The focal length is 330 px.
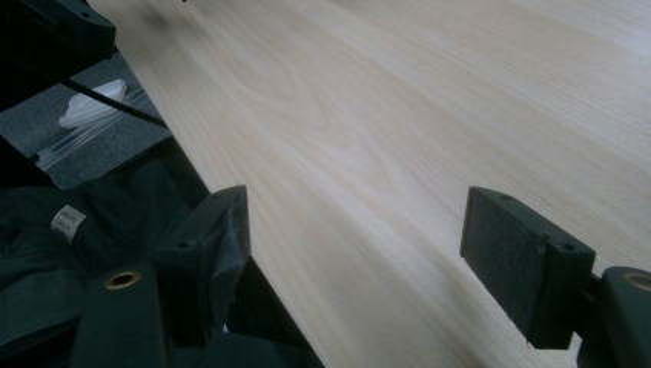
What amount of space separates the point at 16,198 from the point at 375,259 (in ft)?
1.120

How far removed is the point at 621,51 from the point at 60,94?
1.731 m

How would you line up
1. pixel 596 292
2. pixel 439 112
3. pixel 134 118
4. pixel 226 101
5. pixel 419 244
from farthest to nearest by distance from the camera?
pixel 134 118 → pixel 226 101 → pixel 439 112 → pixel 419 244 → pixel 596 292

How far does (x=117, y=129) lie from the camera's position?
116.9cm

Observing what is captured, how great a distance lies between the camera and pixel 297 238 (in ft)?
0.459

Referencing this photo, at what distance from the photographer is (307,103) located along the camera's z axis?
17.7 centimetres

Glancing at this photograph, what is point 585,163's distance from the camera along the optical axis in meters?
0.130

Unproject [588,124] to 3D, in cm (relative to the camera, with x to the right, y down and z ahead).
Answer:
(11.0, -2.5, 13.8)

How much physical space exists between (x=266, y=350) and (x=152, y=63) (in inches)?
7.92

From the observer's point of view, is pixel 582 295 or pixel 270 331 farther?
pixel 270 331

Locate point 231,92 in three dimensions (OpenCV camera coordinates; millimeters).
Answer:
(-55, -53, 195)

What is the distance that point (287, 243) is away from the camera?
14.0 cm

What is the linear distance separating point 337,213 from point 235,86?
0.106 m

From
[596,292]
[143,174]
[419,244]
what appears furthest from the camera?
[143,174]

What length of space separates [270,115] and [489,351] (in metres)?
0.141

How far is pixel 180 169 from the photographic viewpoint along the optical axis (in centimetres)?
30.1

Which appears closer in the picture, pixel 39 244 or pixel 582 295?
pixel 582 295

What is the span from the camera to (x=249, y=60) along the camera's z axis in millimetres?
206

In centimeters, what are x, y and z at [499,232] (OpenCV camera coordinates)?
(4.3, 1.2, 8.2)

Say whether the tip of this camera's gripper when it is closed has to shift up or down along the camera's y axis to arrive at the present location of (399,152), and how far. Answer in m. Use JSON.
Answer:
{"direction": "up", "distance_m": 0.021}

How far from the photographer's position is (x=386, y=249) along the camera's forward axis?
0.425 feet

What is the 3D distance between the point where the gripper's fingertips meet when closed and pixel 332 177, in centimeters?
4.0

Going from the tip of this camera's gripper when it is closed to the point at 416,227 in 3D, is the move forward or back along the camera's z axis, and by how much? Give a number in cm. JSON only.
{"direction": "forward", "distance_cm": 1.9}

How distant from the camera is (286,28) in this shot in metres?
0.214

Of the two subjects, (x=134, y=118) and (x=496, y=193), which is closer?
(x=496, y=193)

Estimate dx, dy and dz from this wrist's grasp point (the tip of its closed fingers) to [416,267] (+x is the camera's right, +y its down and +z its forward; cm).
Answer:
(2.5, 2.5, 1.1)

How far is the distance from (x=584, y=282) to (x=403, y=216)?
0.072 metres
